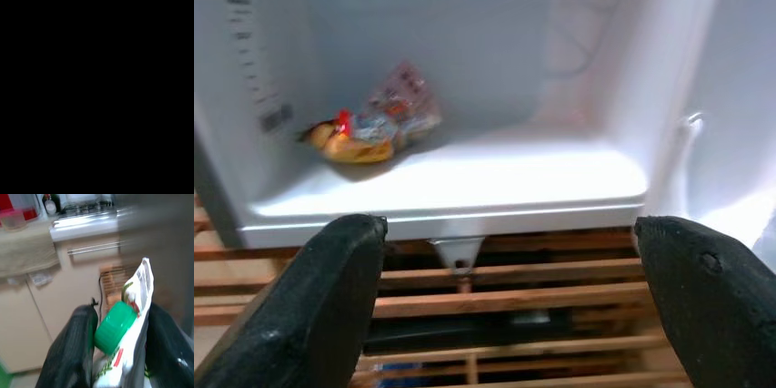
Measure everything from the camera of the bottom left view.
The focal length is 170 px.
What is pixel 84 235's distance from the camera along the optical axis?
584mm

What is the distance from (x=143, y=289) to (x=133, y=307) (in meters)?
0.01

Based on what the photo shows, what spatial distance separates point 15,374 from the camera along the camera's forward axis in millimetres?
1026

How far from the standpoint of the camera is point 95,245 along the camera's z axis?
0.61 meters

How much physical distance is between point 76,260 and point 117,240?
165 mm

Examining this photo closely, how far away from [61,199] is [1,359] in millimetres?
921

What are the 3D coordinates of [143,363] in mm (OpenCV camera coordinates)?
(21, 32, 74)

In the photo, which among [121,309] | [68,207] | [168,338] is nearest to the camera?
[168,338]

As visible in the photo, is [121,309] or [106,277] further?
[106,277]

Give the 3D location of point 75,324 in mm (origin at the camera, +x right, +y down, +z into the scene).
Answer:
(-9, 14, 70)

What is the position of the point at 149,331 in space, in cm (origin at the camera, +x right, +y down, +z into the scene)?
(2.3, 1.7, 7.2)

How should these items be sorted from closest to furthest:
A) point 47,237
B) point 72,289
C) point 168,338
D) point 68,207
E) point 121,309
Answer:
point 168,338 → point 121,309 → point 47,237 → point 72,289 → point 68,207

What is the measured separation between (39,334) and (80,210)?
60.6 centimetres

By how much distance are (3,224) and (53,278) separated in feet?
0.92

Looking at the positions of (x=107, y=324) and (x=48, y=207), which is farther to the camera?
(x=48, y=207)

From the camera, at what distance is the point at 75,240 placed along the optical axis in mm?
596

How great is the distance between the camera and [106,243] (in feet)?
2.01

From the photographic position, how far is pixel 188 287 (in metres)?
0.21

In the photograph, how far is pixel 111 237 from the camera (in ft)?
1.97

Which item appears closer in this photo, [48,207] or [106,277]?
[106,277]

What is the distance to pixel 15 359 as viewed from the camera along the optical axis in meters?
0.90

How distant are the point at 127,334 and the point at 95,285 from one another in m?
0.62

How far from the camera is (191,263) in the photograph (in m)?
0.20
